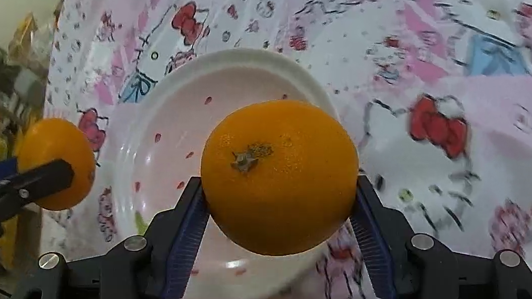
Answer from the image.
Can you tell whether the large orange at pixel (278, 163) is broader than 13 cm?
Answer: No.
For this photo, is the large orange at pixel (278, 163) or the plate closer to the camera?
Answer: The large orange.
